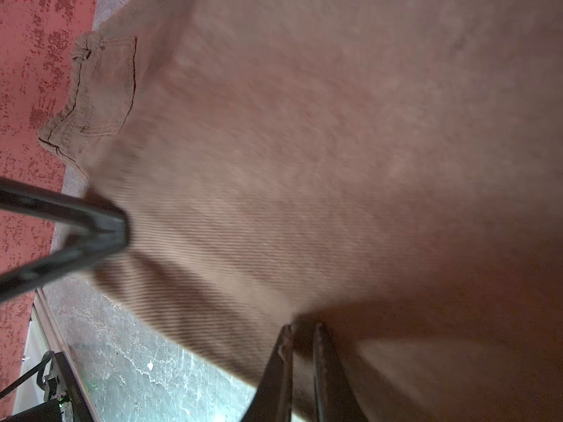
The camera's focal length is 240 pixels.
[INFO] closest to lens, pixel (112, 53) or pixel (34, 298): pixel (112, 53)
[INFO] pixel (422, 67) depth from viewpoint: 8 cm
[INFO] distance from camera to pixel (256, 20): 10 cm
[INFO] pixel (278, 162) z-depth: 10 cm
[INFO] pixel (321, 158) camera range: 9 cm
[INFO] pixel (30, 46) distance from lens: 46 cm
